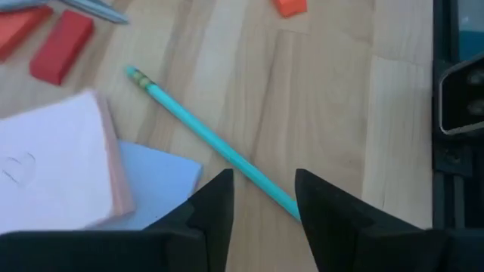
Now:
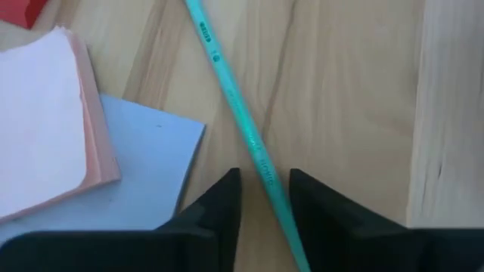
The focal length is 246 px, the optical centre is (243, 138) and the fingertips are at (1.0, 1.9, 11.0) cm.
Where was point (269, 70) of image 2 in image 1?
[252, 123]
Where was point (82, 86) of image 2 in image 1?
[105, 133]
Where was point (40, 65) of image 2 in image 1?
[73, 119]
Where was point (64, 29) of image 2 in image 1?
[91, 90]
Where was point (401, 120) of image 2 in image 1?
[353, 160]
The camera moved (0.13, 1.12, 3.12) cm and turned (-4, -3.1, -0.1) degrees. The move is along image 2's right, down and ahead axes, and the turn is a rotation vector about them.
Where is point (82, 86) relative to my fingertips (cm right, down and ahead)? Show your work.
Same point in image 1: (105, 133)
Lens distortion: small
Corrected for the turn = (105, 133) rotated by (4, 3.1, 0.1) degrees = (122, 116)
Disparity in x = 122 − 82 = 40 px
Pixels from centre = 122 − 243 = -121 px
Depth = (focal length × move right − pixels from centre × move ahead) / disparity = (246 × 0.13 − (-121) × 3.12) / 40 = (31.98 − (-377.52)) / 40 = 409.5 / 40 = 10.2 cm
Right of the camera = (x − centre x) × depth / focal length = (82 − 243) × 10.2 / 246 = -6.7 cm
Down from the camera = (y − centre y) × depth / focal length = (86 − 138) × 10.2 / 246 = -2.2 cm
Offset = (right, down, depth) − fingertips = (-6.7, -2.2, 10.2) − (1.0, 1.9, 11.0) = (-7.7, -4.1, -0.8) cm
Would the fingertips close on that exact spot? no
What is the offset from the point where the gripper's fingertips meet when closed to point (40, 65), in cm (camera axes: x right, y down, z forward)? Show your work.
Same point in image 1: (73, 119)
Lens distortion: small
Corrected for the turn = (73, 119) rotated by (4, 3.1, 0.1) degrees = (91, 102)
Disparity in x = 91 − 40 = 51 px
Pixels from centre = 91 − 243 = -152 px
Depth = (focal length × move right − pixels from centre × move ahead) / disparity = (246 × 0.13 − (-152) × 3.12) / 51 = (31.98 − (-474.24)) / 51 = 506.22 / 51 = 9.9 cm
Right of the camera = (x − centre x) × depth / focal length = (40 − 243) × 9.9 / 246 = -8.2 cm
Down from the camera = (y − centre y) × depth / focal length = (65 − 138) × 9.9 / 246 = -2.9 cm
Offset = (right, down, depth) − fingertips = (-8.2, -2.9, 9.9) − (1.0, 1.9, 11.0) = (-9.2, -4.8, -1.1) cm
Would the fingertips close on that exact spot? no
